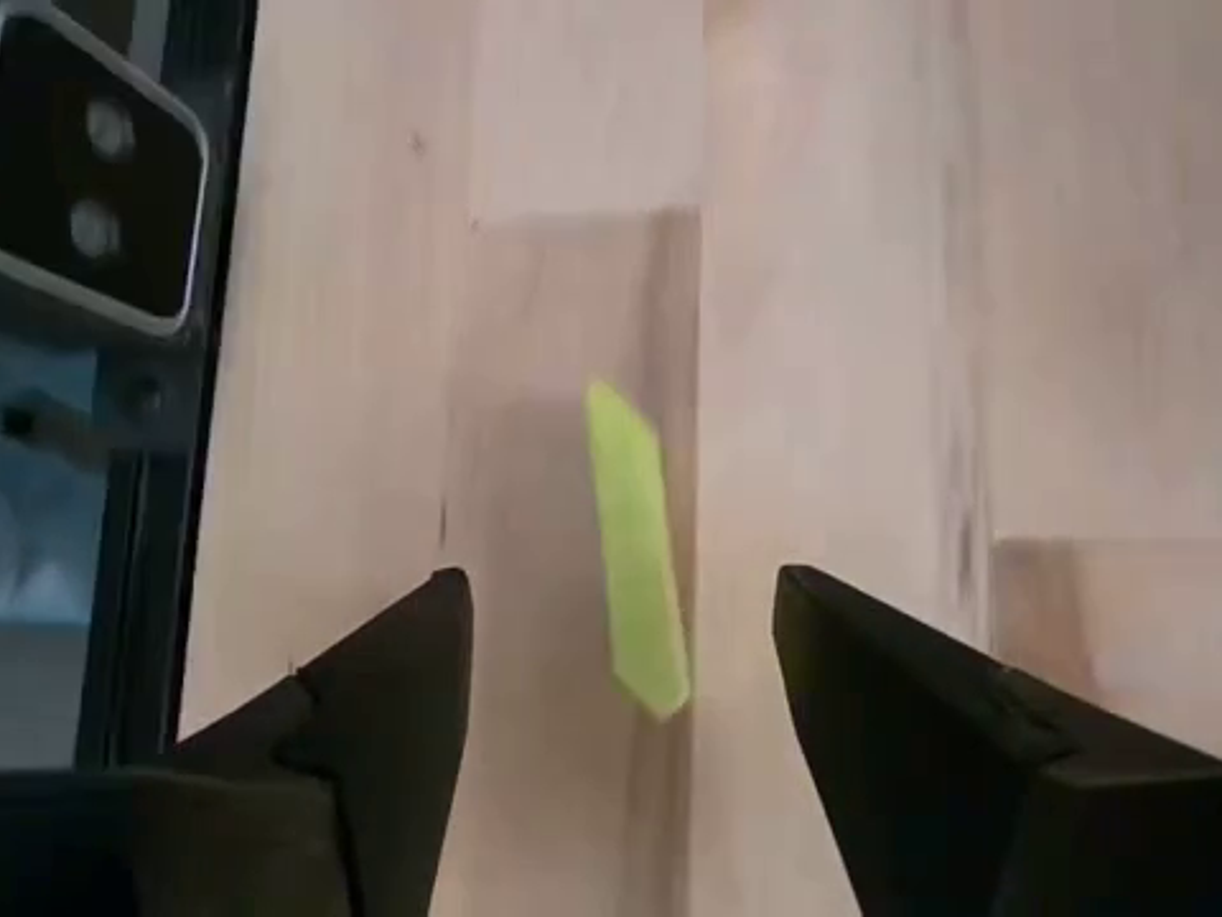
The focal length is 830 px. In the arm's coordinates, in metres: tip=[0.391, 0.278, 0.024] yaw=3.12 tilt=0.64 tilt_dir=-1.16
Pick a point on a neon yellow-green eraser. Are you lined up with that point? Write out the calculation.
Neon yellow-green eraser: pixel (635, 551)
Spot straight below the gripper: (668, 607)
Offset right in the image ≈ -0.006 m
Offset up in the image ≈ 0.009 m
Image right, in the arm's axes = (cos(yaw), sin(yaw)) = (cos(3.12), sin(3.12)) = (-1.000, 0.022)
Image up, in the arm's axes = (-sin(yaw), cos(yaw)) = (-0.022, -1.000)
Move = offset right × image right + offset up × image up = -0.006 × (-1.000, 0.022) + 0.009 × (-0.022, -1.000) = (0.006, -0.009) m
Goal = tip + move = (0.391, 0.278) + (0.006, -0.009) = (0.397, 0.269) m
Length of the move = √(0.006² + (-0.009)²) = 0.011 m
Lined up (within 0.02 m)? 0.011 < 0.02, so yes
